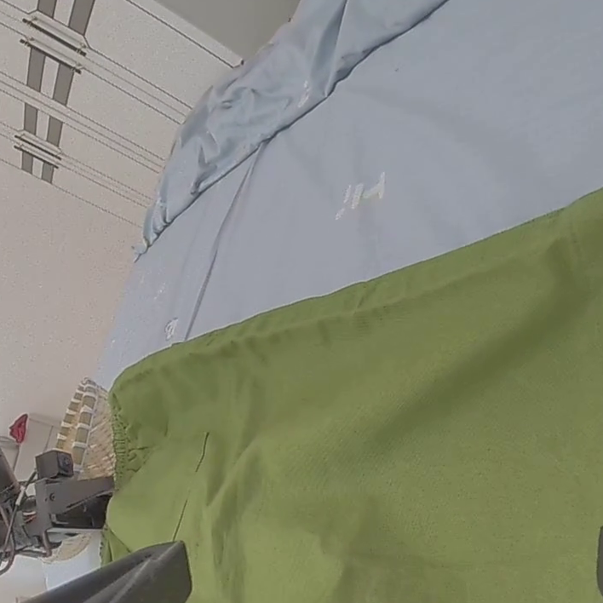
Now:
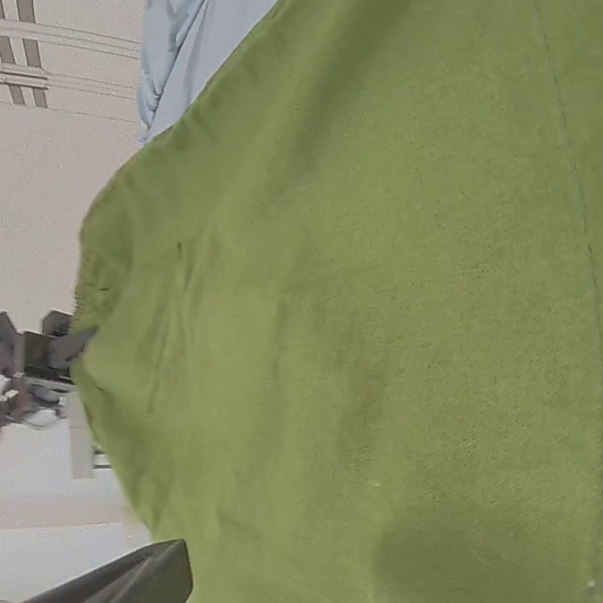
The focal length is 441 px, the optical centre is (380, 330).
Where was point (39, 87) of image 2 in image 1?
[50, 163]
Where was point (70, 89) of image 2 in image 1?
[79, 176]
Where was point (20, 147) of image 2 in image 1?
[16, 212]
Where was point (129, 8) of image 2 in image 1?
[156, 123]
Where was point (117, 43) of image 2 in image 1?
[135, 149]
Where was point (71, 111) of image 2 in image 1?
[74, 195]
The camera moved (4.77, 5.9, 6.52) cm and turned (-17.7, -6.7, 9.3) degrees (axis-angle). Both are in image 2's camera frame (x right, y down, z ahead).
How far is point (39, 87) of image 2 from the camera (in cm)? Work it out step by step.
Match in image 1: (50, 163)
Lens distortion: too large to triangulate
Estimated depth ≈ 158.8 cm
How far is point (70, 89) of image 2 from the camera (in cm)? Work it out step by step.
Match in image 1: (79, 176)
Lens distortion: too large to triangulate
Estimated depth ≈ 165.6 cm
